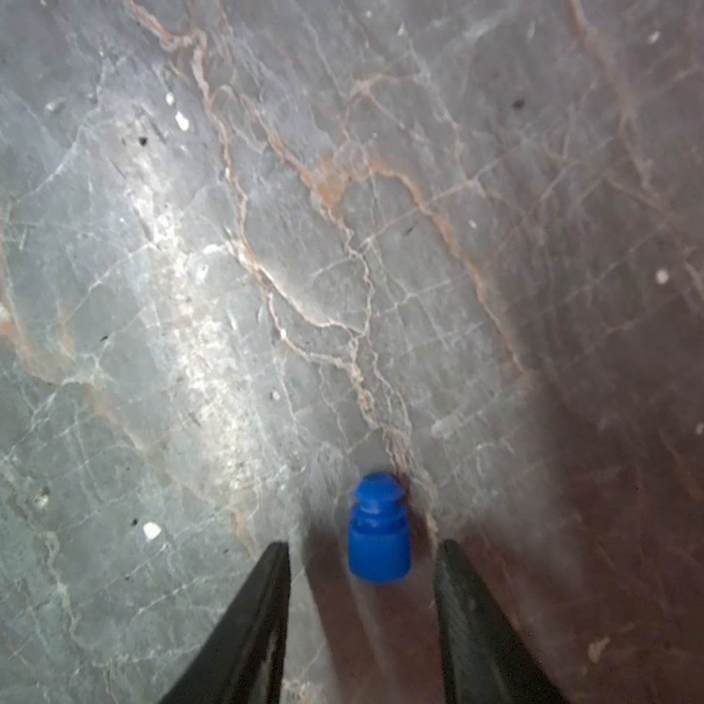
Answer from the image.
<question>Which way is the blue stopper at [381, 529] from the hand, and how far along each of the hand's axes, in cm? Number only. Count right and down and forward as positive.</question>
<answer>(0.5, -0.9, 0.4)</answer>
